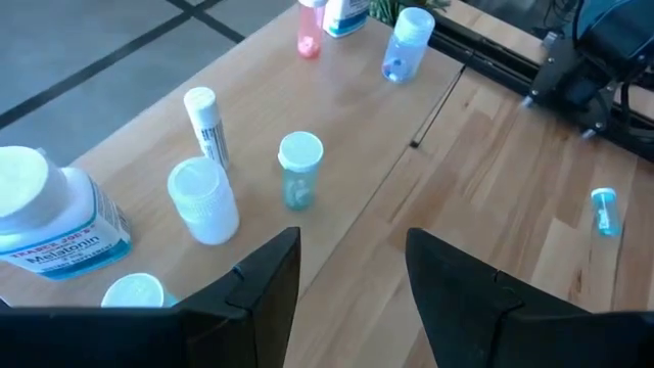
- For a two-finger grasp, how wide is the white-capped bottle near (202, 200)?
- 3.2 cm.
- Pick the farther one: the slim white tube or the large white jar.
- The slim white tube.
- How far is the large white jar near (46, 221) located from the green-tinted bottle near (299, 171)?
- 12.8 cm.
- the green-tinted bottle near (299, 171) how wide
- 2.2 cm.
- Checking: how far is the white-capped bottle near (202, 200) from the slim white tube near (207, 125)?
- 5.5 cm.
